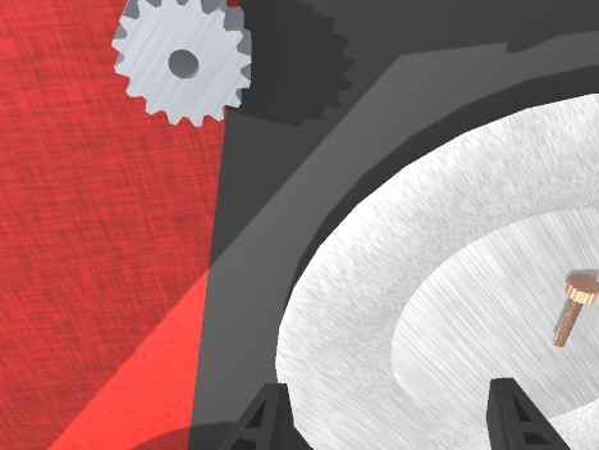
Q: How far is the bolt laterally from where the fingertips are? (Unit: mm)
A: 86 millimetres to the right.
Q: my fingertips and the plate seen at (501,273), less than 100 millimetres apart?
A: No.
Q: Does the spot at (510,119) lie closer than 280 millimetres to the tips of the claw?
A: Yes.
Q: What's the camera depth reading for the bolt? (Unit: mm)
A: Approximately 269 millimetres.
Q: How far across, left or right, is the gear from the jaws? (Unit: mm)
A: 60 millimetres to the left.
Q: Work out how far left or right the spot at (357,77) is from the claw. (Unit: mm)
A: 9 millimetres to the left.
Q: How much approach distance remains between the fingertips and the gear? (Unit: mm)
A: Approximately 96 millimetres.
